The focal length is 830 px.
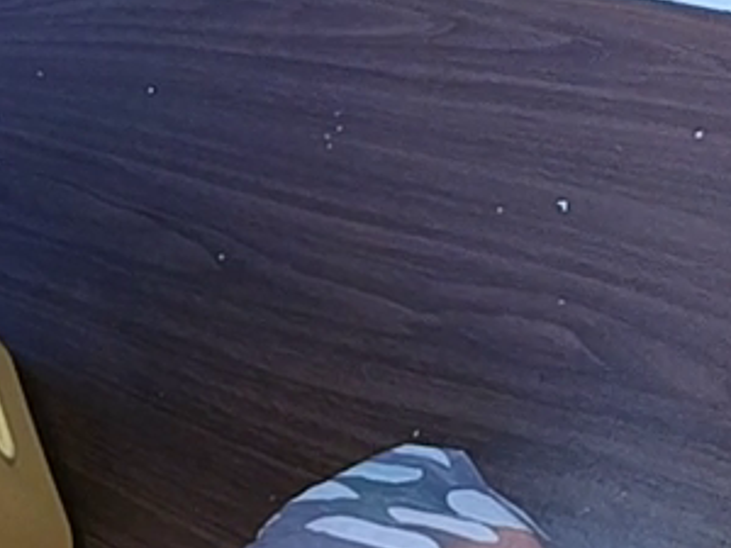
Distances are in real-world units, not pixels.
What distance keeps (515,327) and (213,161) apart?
0.206 meters

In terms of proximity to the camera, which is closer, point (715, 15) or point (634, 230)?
point (634, 230)

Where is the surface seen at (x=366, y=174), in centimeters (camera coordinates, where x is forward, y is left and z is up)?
(44.5, -0.1, 5.4)

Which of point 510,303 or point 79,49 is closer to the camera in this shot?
point 510,303

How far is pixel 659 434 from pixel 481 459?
79mm

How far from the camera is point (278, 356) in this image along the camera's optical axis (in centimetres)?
40.1

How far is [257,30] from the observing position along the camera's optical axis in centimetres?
52.9

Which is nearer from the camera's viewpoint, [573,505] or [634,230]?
[573,505]

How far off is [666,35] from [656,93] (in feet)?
0.154

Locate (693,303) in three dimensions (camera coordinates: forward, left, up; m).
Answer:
(0.365, -0.153, -0.012)

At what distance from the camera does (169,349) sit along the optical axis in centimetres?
41.9

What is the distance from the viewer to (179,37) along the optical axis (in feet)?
1.790

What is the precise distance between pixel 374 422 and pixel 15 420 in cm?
17.2

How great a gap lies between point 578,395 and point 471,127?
16.2 centimetres

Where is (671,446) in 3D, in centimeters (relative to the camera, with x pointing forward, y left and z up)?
(33.5, -13.3, -7.1)

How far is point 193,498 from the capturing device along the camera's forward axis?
37.4 cm

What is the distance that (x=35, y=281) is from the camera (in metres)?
0.466

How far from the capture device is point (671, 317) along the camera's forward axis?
36.5cm

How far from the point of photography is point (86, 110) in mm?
533

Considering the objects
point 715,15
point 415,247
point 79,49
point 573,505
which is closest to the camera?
point 573,505

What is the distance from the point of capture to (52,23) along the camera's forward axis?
0.599 metres

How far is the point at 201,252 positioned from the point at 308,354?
93 millimetres

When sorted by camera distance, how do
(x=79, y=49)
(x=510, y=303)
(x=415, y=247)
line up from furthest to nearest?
(x=79, y=49) > (x=415, y=247) > (x=510, y=303)
